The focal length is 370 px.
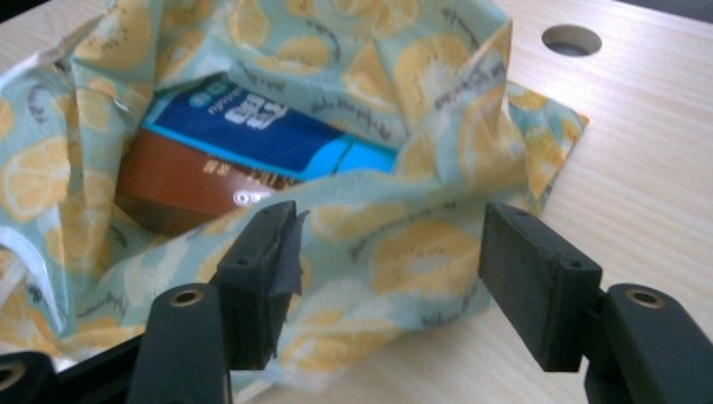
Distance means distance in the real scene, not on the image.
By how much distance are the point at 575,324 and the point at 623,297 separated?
0.034 ft

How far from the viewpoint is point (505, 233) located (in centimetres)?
8.8

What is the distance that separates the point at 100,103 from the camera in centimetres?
20.6

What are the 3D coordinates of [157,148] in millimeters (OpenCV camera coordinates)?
(-120, -32, 219)

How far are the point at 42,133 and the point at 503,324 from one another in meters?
0.267

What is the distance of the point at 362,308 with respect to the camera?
16.5 cm

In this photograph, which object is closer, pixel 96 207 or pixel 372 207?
pixel 372 207

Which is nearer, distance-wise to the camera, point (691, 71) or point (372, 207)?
point (372, 207)

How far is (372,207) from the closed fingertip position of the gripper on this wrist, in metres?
0.043

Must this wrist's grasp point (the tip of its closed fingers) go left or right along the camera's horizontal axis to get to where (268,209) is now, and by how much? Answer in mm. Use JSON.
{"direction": "left", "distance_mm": 31}

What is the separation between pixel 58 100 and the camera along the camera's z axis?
0.199m

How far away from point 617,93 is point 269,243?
0.327 meters

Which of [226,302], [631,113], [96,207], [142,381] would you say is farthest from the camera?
[631,113]

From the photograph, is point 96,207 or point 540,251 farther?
point 96,207

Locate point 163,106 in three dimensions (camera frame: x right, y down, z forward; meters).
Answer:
(-0.125, -0.062, 0.237)

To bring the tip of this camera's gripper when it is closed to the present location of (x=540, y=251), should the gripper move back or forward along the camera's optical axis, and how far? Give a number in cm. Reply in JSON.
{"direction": "back", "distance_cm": 3.7}

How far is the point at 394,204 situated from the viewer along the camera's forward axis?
15.6 centimetres

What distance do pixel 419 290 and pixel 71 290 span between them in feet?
0.529

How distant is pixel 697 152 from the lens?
0.828 ft

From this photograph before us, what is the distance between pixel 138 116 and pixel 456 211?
201 mm

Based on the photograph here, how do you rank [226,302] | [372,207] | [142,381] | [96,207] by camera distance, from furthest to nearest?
[96,207] > [372,207] > [226,302] > [142,381]

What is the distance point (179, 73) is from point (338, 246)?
0.173 m

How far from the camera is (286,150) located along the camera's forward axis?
0.208 metres

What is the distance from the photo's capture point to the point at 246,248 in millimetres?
75

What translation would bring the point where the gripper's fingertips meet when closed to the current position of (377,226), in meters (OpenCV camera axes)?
(0.001, 0.004, 0.046)

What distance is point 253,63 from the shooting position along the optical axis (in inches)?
9.18

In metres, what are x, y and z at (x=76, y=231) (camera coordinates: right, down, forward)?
(-0.136, 0.014, 0.176)
